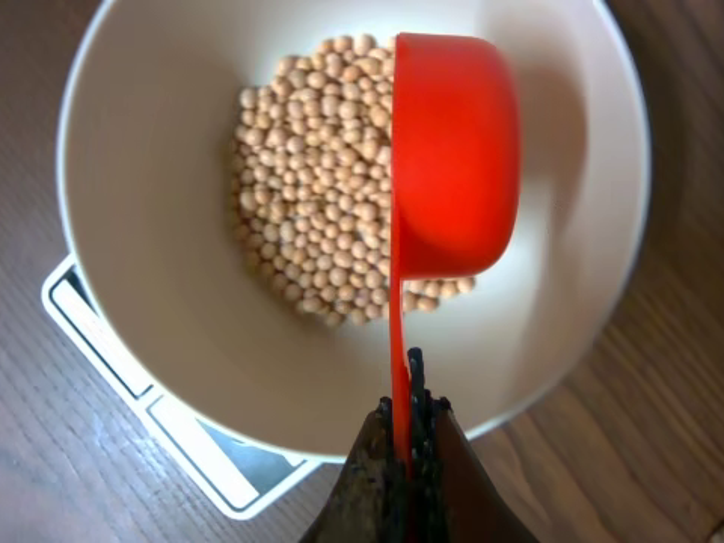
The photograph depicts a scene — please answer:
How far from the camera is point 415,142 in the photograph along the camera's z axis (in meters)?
0.104

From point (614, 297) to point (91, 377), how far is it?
252mm

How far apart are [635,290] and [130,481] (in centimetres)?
27.5

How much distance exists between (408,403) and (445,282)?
11.5cm

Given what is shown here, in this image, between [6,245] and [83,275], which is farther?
[6,245]

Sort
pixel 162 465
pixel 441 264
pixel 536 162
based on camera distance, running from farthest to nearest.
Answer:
pixel 162 465 > pixel 536 162 > pixel 441 264

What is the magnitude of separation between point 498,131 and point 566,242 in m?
0.068

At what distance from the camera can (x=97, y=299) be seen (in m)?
0.147

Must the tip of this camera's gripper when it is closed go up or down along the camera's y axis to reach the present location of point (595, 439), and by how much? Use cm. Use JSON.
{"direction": "down", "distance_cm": 4.9}

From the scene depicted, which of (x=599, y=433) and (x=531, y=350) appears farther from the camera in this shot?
(x=599, y=433)

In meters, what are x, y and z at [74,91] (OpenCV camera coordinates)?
(-0.082, -0.051, 0.144)

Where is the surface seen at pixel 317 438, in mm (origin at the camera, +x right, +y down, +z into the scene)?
(-13, 50, 148)

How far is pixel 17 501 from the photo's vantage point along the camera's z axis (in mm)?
270

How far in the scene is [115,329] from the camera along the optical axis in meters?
0.147

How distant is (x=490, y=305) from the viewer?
18.3 centimetres

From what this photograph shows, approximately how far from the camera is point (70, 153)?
0.146 m

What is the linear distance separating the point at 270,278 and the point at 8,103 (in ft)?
0.574

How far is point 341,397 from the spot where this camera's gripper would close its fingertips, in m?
0.076

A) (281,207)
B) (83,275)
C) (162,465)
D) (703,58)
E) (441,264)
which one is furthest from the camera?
(162,465)

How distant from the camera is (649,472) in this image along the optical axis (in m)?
0.233

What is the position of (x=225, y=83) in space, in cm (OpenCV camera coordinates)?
(-5.1, -7.1, 18.7)

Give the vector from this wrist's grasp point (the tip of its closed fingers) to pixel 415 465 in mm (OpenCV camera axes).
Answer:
(1, -7, -26)

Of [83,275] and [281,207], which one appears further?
[281,207]

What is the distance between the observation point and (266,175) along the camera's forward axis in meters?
0.198

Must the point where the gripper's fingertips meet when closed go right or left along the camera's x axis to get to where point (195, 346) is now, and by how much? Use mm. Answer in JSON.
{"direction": "left", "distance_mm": 60}

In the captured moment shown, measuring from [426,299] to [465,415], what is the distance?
0.205 feet

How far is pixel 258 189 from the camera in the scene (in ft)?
0.646
